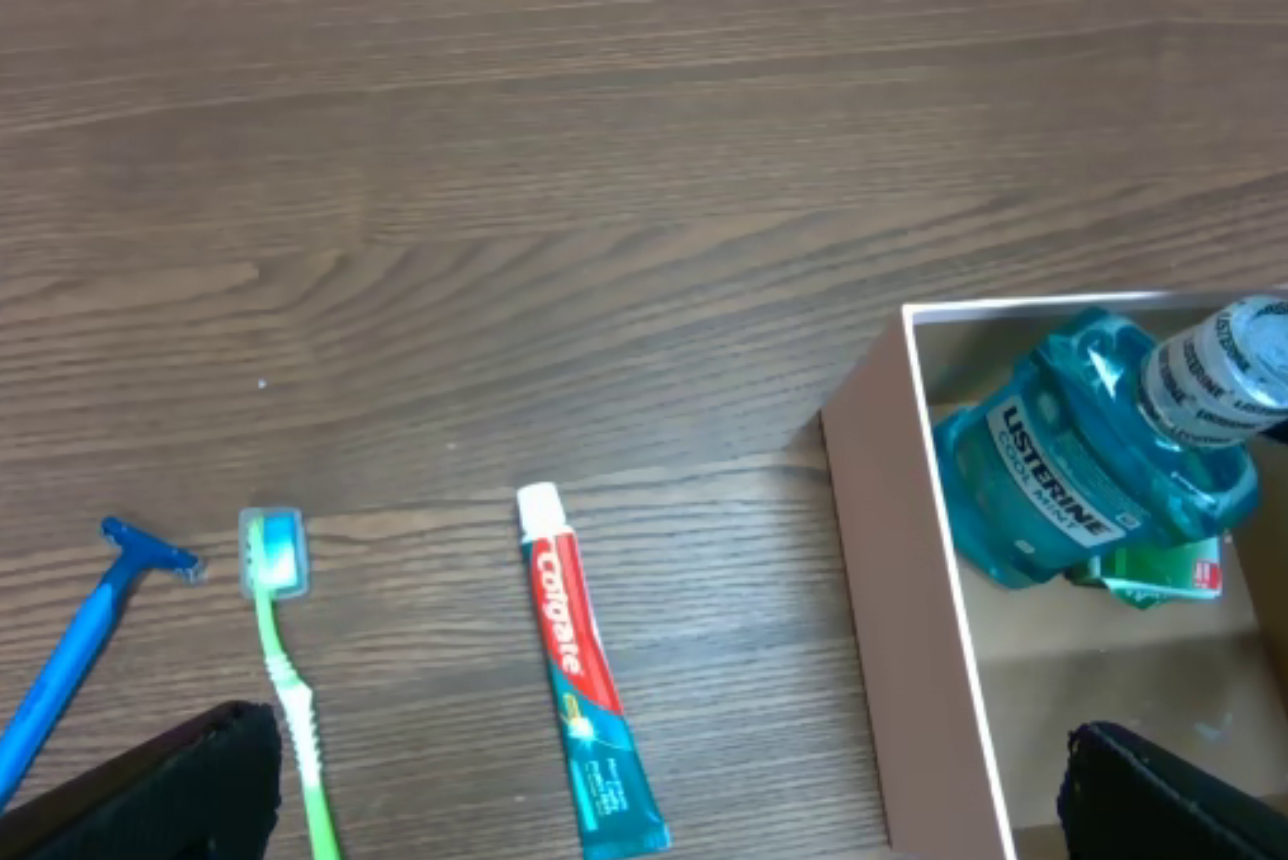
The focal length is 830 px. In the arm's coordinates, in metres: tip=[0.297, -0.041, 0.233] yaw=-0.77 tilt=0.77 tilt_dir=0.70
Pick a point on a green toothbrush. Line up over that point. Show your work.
Green toothbrush: pixel (290, 686)
Going straight down, the gripper lands at: (606, 730)
Offset right in the image ≈ -0.120 m
Offset up in the image ≈ 0.015 m
Image right, in the arm's axes = (cos(yaw), sin(yaw)) = (cos(-0.77), sin(-0.77)) = (0.718, -0.696)
Image up, in the arm's axes = (-sin(yaw), cos(yaw)) = (0.696, 0.718)
Move = offset right · image right + offset up · image up = -0.120 · (0.718, -0.696) + 0.015 · (0.696, 0.718) = (-0.076, 0.094) m
New position = tip + move = (0.297, -0.041) + (-0.076, 0.094) = (0.221, 0.053) m
Length of the move = √((-0.076)² + 0.094²) = 0.121 m
Lined up already (within 0.02 m)? 0.121 ≥ 0.02, so no
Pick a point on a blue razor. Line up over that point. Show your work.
Blue razor: pixel (69, 665)
Going straight down, the gripper lands at: (606, 730)
Offset right in the image ≈ -0.199 m
Offset up in the image ≈ 0.020 m
Image right, in the arm's axes = (cos(yaw), sin(yaw)) = (cos(-0.77), sin(-0.77)) = (0.718, -0.696)
Image up, in the arm's axes = (-sin(yaw), cos(yaw)) = (0.696, 0.718)
Move = offset right · image right + offset up · image up = -0.199 · (0.718, -0.696) + 0.020 · (0.696, 0.718) = (-0.129, 0.153) m
New position = tip + move = (0.297, -0.041) + (-0.129, 0.153) = (0.168, 0.112) m
Length of the move = √((-0.129)² + 0.153²) = 0.200 m
Lined up already (within 0.02 m)? 0.200 ≥ 0.02, so no
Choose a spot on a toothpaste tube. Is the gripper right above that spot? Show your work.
Toothpaste tube: pixel (589, 673)
Going straight down, the gripper lands at: (606, 730)
Offset right in the image ≈ -0.007 m
Offset up in the image ≈ 0.020 m
Image right, in the arm's axes = (cos(yaw), sin(yaw)) = (cos(-0.77), sin(-0.77)) = (0.718, -0.696)
Image up, in the arm's axes = (-sin(yaw), cos(yaw)) = (0.696, 0.718)
Move = offset right · image right + offset up · image up = -0.007 · (0.718, -0.696) + 0.020 · (0.696, 0.718) = (0.009, 0.019) m
New position = tip + move = (0.297, -0.041) + (0.009, 0.019) = (0.306, -0.022) m
Length of the move = √(0.009² + 0.019²) = 0.021 m
Lined up (within 0.02 m)? 0.021 ≥ 0.02, so no
